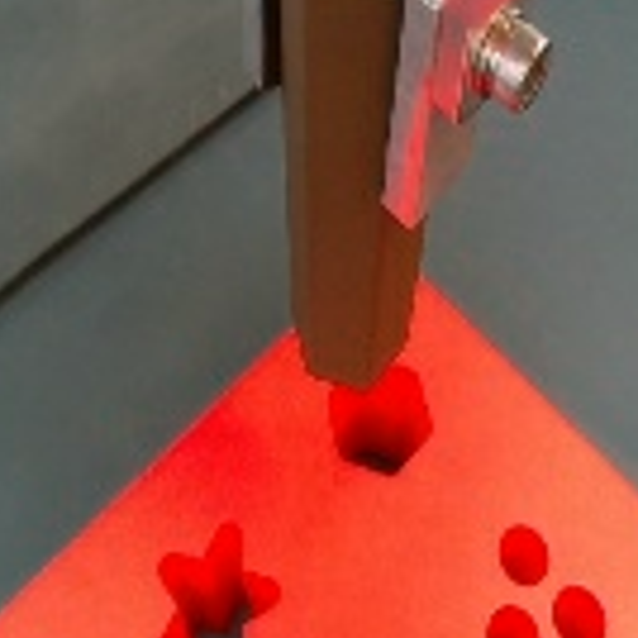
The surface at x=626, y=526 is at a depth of 0.23 m.
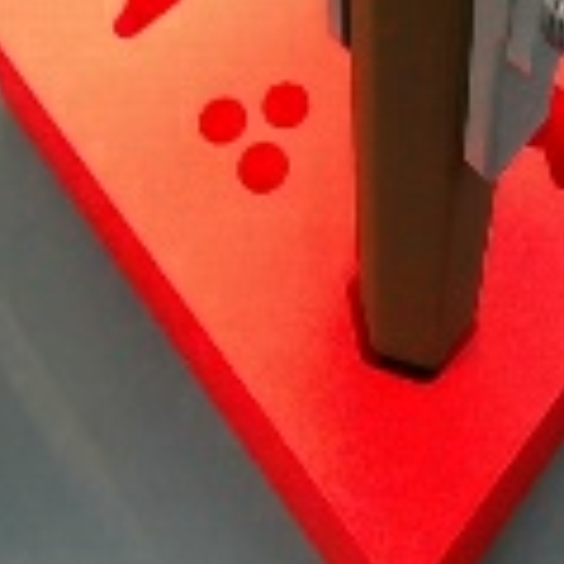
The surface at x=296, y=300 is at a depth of 0.20 m.
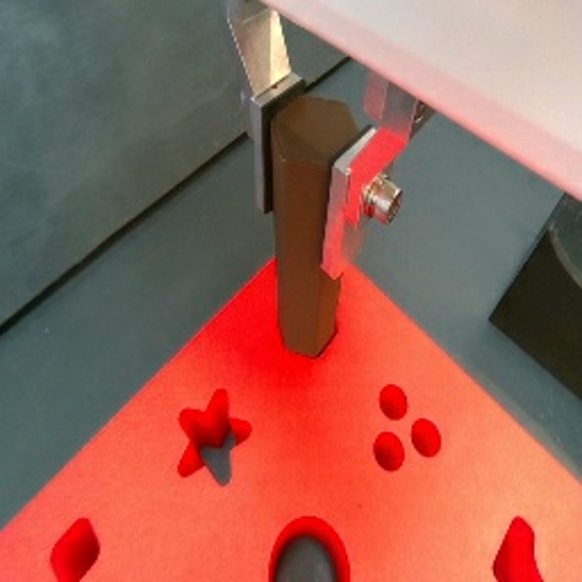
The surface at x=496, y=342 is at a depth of 0.25 m.
